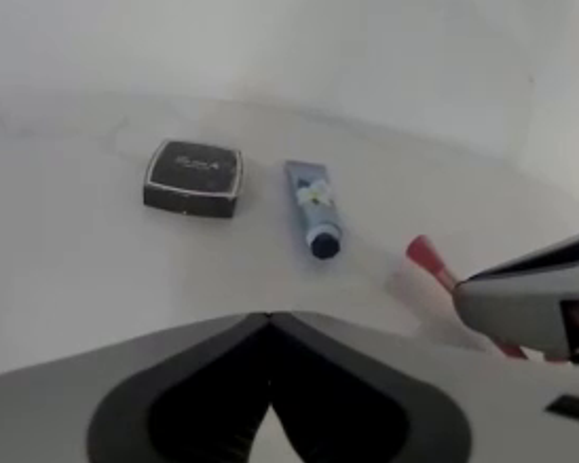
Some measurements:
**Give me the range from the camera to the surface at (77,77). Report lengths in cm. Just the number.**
31.5

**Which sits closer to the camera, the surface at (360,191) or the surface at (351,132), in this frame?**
surface at (360,191)

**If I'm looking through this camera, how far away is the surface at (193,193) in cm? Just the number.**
19.0

